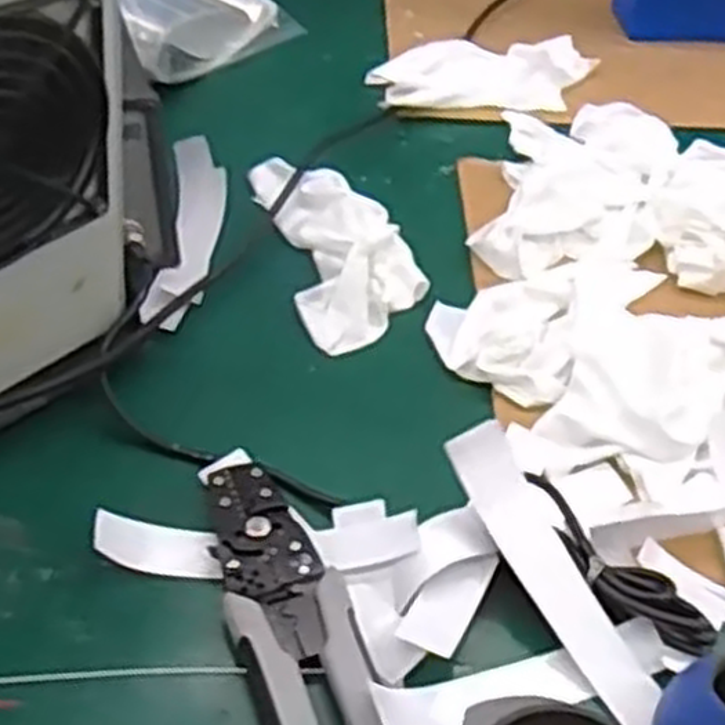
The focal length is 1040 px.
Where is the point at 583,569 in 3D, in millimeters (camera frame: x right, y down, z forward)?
(98, 92, 453)

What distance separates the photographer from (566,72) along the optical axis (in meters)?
0.803

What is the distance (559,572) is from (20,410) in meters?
0.271

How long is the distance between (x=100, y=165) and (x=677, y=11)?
580 millimetres

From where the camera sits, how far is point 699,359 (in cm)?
55.5

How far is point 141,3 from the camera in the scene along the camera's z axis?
2.353 feet

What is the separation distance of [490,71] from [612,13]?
182 mm

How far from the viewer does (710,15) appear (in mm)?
862

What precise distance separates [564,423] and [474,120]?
1.072ft

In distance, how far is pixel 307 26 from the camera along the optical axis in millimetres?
877

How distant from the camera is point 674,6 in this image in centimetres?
85.9

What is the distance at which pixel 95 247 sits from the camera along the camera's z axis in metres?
0.511

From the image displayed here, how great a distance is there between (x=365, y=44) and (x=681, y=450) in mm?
495

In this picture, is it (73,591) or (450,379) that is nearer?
(73,591)

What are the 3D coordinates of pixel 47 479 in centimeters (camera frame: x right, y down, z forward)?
(-14.9, 5.6, 50.2)

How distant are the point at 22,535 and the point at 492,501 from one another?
8.40 inches

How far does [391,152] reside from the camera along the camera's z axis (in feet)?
2.419

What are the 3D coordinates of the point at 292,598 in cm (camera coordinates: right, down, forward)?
(-3.0, 10.1, 44.5)

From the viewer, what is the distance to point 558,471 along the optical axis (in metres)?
0.512
